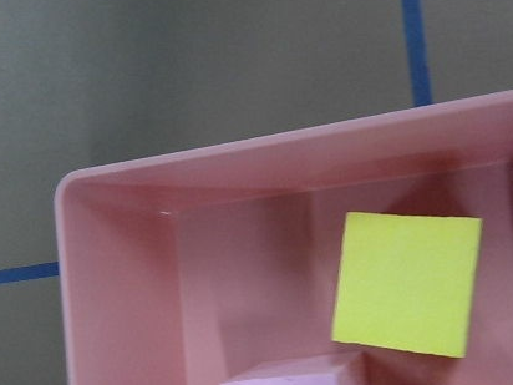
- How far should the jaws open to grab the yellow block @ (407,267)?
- It measures about 60 mm.
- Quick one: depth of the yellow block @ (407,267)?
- 263 mm, roughly.
